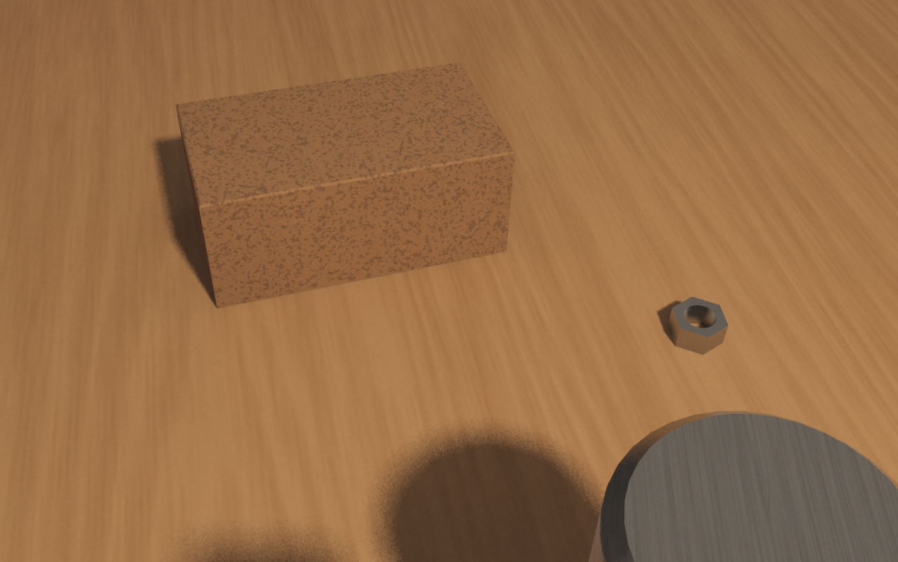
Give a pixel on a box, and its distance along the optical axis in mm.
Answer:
(345, 180), 381 mm

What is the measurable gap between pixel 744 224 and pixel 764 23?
18.5 cm

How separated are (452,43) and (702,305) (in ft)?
0.76

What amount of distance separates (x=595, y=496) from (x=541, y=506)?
0.02 meters

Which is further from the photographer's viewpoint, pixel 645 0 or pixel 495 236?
pixel 645 0

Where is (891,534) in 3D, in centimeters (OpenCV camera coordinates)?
(8.5, 4.9, 19.5)

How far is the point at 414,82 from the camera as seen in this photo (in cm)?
43.1

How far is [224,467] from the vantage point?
1.146 ft

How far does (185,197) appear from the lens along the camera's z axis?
454mm

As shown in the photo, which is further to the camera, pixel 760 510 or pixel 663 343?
pixel 663 343

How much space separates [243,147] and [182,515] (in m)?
0.14

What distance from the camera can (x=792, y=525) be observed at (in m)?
0.20

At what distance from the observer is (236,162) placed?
1.270ft

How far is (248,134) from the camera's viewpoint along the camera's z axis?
40.0 centimetres

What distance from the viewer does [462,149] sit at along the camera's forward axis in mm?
397

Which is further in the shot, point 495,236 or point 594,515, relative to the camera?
point 495,236

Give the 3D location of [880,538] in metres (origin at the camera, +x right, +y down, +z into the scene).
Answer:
(0.082, 0.049, 0.194)

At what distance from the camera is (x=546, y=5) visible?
1.936ft
